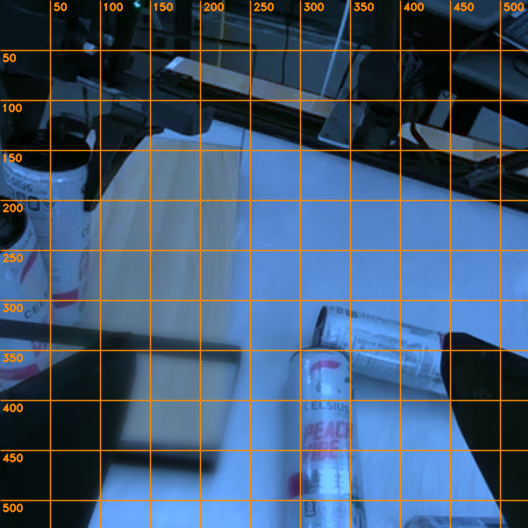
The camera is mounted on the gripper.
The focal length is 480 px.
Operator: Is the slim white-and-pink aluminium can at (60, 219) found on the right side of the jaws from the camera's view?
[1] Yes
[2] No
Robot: 2
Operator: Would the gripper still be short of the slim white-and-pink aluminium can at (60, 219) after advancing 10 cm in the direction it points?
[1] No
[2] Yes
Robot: 2
